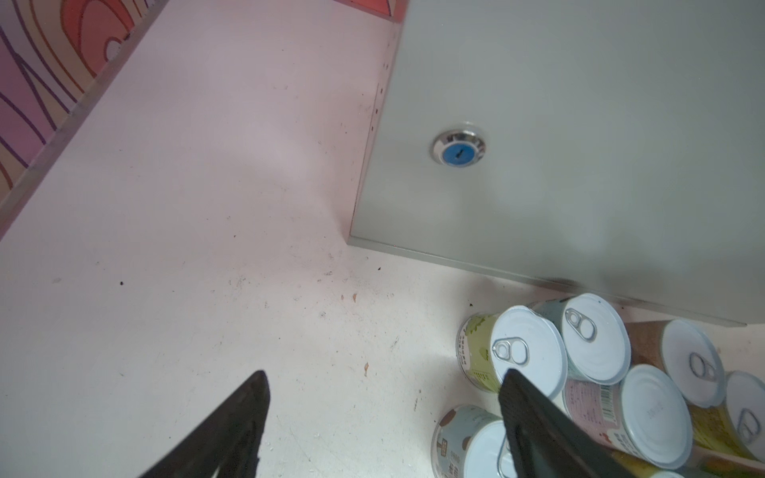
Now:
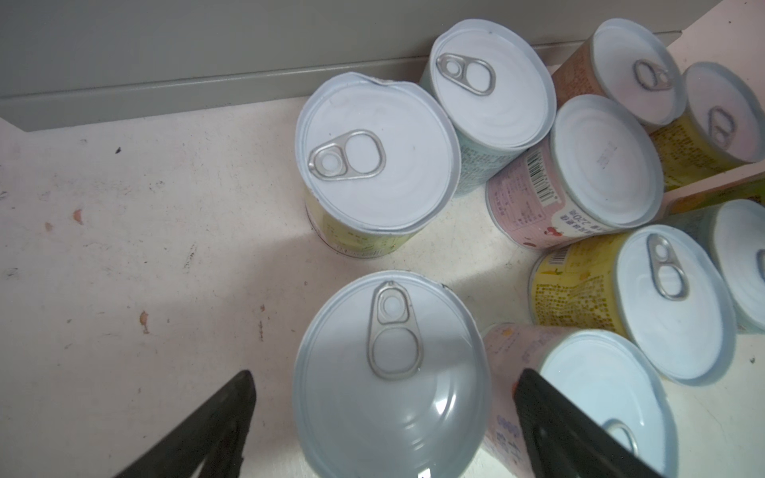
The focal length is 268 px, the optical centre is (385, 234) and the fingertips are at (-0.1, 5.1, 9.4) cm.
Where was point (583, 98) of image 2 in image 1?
[648, 367]
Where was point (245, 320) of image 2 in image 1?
[410, 394]
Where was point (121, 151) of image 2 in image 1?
[380, 269]
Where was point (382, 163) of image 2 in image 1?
[526, 361]
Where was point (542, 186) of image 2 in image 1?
[607, 407]
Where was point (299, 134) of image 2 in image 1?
[493, 327]
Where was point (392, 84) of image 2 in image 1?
[541, 317]
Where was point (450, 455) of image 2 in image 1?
out of view
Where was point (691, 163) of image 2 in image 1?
[721, 439]
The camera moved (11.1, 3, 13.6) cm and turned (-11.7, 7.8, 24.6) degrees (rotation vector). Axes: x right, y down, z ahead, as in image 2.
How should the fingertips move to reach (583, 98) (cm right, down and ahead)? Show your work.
Same point in image 1: (648, 367)
Lens distortion: small, but non-square pixels can throw off triangulation
Depth ≈ 15.3 cm
Right of the camera ≈ 11.4 cm
Down from the camera ≈ -7.3 cm
From the fingertips = (right, down, depth) − fingertips = (11.4, -7.3, 15.3) − (-0.1, 5.1, 9.4) = (11.5, -12.4, 5.9) cm
Would closing now pinch that exact spot? no
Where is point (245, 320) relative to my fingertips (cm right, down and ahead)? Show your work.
Same point in image 1: (410, 394)
Lens distortion: small
Without the rotation = (410, 394) rotated by (11.7, -7.8, -24.6) degrees = (421, 312)
Disparity in x = 421 − 245 = 176 px
Pixels from centre = 421 − 385 = 36 px
Depth = (focal length × move right − pixels from centre × move ahead) / disparity = (268 × 11.1 − 36 × 13.6) / 176 = (2974.8 − 489.6) / 176 = 2485.2 / 176 = 14.1 cm
Right of the camera ≈ -7.4 cm
Down from the camera ≈ 4.3 cm
From the fingertips = (right, down, depth) − fingertips = (-7.4, 4.3, 14.1) − (-0.1, 5.1, 9.4) = (-7.3, -0.8, 4.7) cm
Would closing now pinch that exact spot? no
